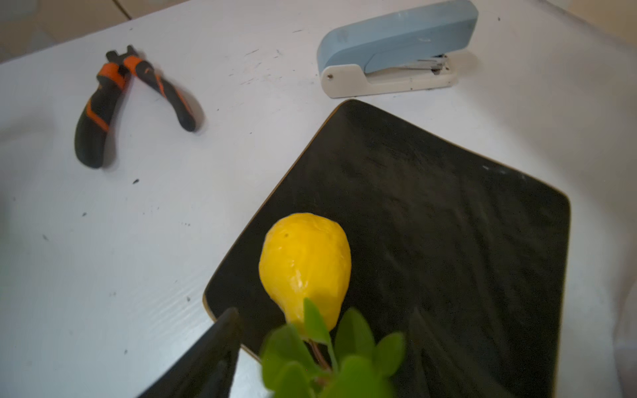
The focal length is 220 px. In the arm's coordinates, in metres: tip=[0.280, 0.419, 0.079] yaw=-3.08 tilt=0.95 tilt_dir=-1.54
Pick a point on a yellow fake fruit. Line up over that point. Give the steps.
Yellow fake fruit: at (305, 265)
Spot straight below the gripper: (321, 320)
Error right in the image ≈ -0.009 m
Error up in the image ≈ 0.024 m
Image right, in the arm's axes = (cos(yaw), sin(yaw)) = (cos(-3.08), sin(-3.08)) = (-0.998, -0.062)
Image up, in the arm's axes = (-sin(yaw), cos(yaw)) = (0.062, -0.998)
Move = error right × image right + error up × image up = -0.009 × (-0.998, -0.062) + 0.024 × (0.062, -0.998) = (0.010, -0.023) m
Goal = tip + move = (0.280, 0.419) + (0.010, -0.023) = (0.290, 0.396) m
Length of the move = √(0.010² + (-0.023)²) = 0.025 m
Lined up to begin with (within 0.02 m)? 0.025 ≥ 0.02, so no
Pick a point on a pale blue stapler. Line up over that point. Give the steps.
Pale blue stapler: at (396, 51)
Spot straight below the gripper: (321, 320)
Error right in the image ≈ 0.071 m
Error up in the image ≈ 0.207 m
Image right, in the arm's axes = (cos(yaw), sin(yaw)) = (cos(-3.08), sin(-3.08)) = (-0.998, -0.062)
Image up, in the arm's axes = (-sin(yaw), cos(yaw)) = (0.062, -0.998)
Move = error right × image right + error up × image up = 0.071 × (-0.998, -0.062) + 0.207 × (0.062, -0.998) = (-0.058, -0.211) m
Goal = tip + move = (0.280, 0.419) + (-0.058, -0.211) = (0.222, 0.208) m
Length of the move = √((-0.058)² + (-0.211)²) = 0.219 m
Lined up to begin with (within 0.02 m)? 0.219 ≥ 0.02, so no
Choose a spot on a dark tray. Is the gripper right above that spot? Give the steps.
Dark tray: at (448, 224)
Spot straight below the gripper: (321, 320)
Error right in the image ≈ 0.098 m
Error up in the image ≈ 0.060 m
Image right, in the arm's axes = (cos(yaw), sin(yaw)) = (cos(-3.08), sin(-3.08)) = (-0.998, -0.062)
Image up, in the arm's axes = (-sin(yaw), cos(yaw)) = (0.062, -0.998)
Move = error right × image right + error up × image up = 0.098 × (-0.998, -0.062) + 0.060 × (0.062, -0.998) = (-0.094, -0.066) m
Goal = tip + move = (0.280, 0.419) + (-0.094, -0.066) = (0.186, 0.353) m
Length of the move = √((-0.094)² + (-0.066)²) = 0.115 m
Lined up (within 0.02 m)? 0.115 ≥ 0.02, so no
